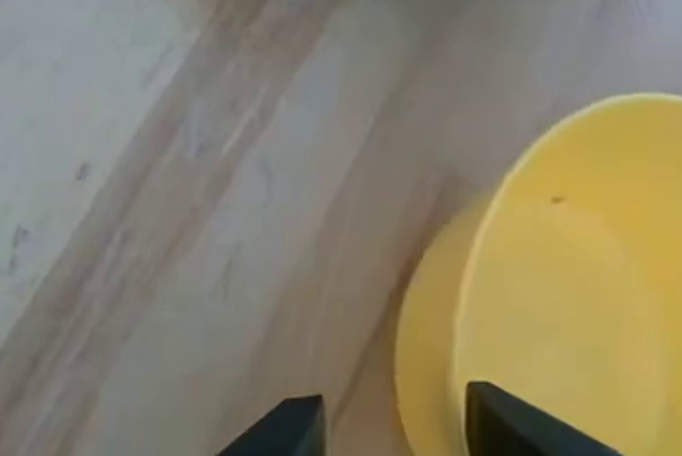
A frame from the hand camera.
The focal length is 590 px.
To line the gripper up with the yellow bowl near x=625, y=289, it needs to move 74 millimeters right.
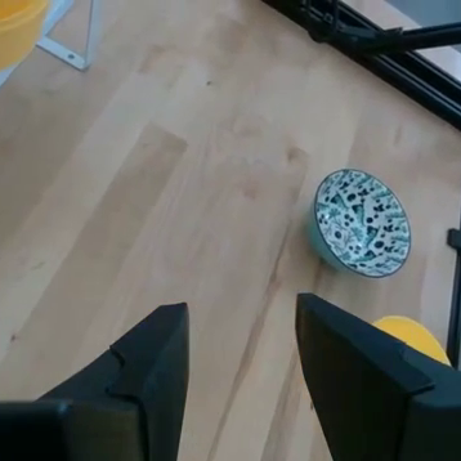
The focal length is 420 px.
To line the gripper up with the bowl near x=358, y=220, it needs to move 171 millimeters right.
